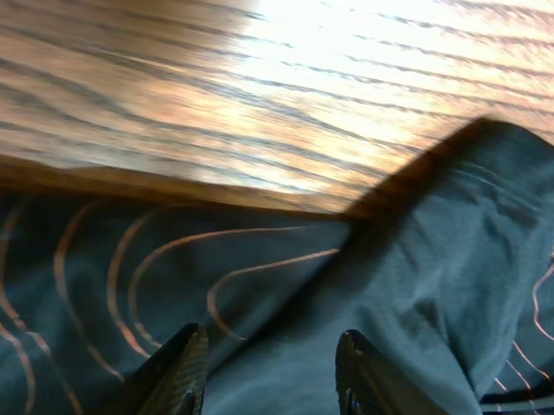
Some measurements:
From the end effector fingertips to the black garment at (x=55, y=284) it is 5.6 cm.
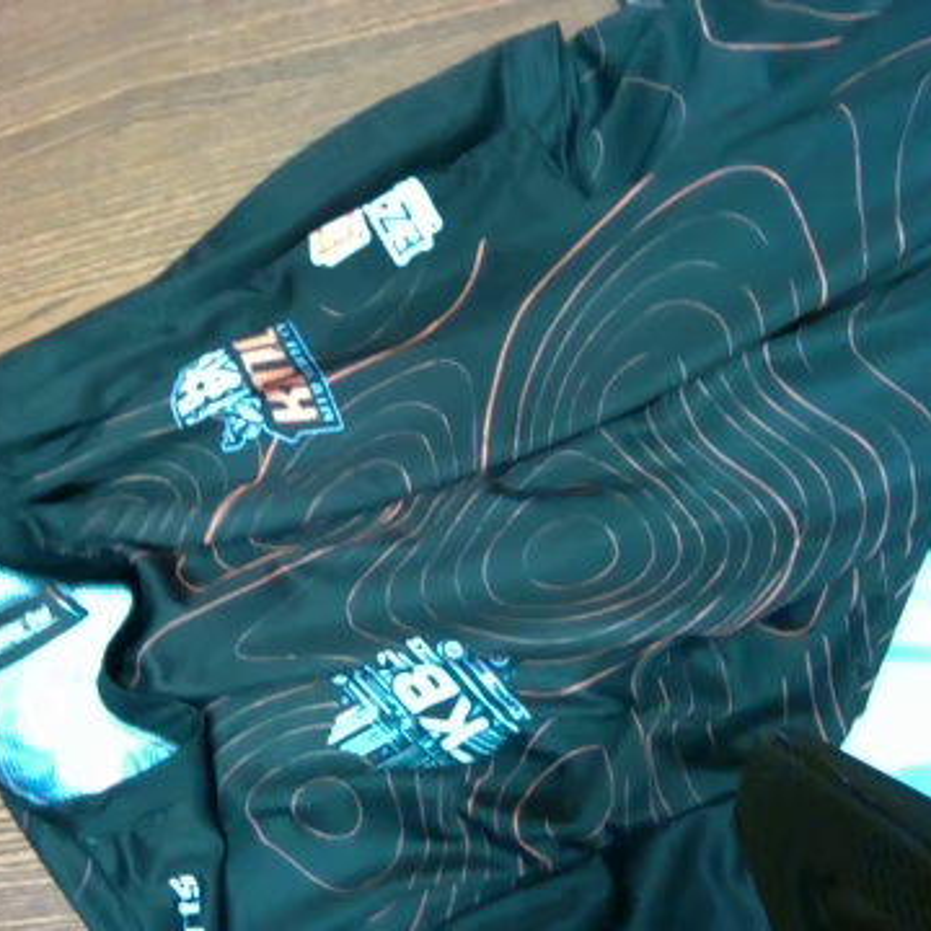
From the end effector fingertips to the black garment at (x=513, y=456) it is 23.6 cm.
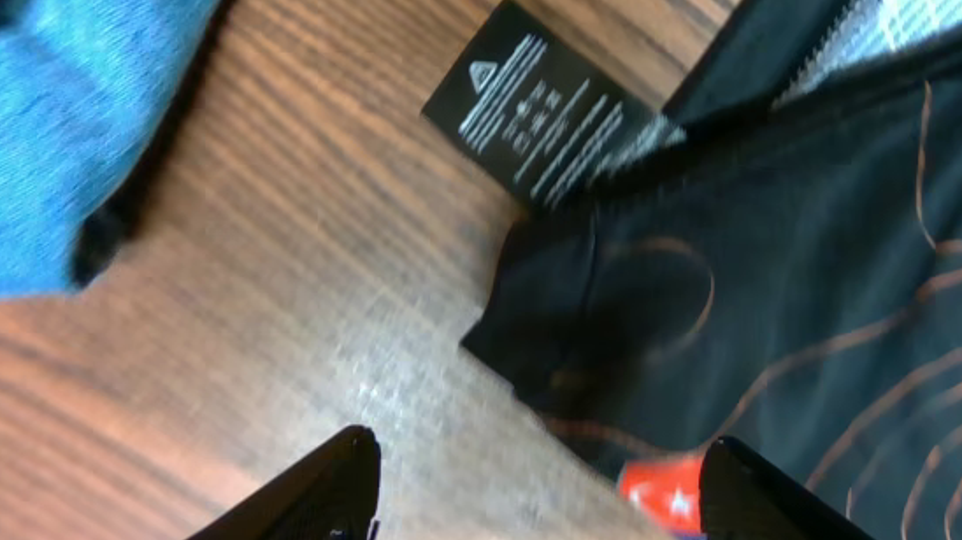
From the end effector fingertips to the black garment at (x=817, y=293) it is 7.0 cm.
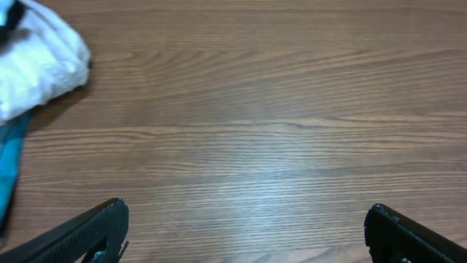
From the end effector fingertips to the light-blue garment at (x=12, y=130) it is 34.4 cm.
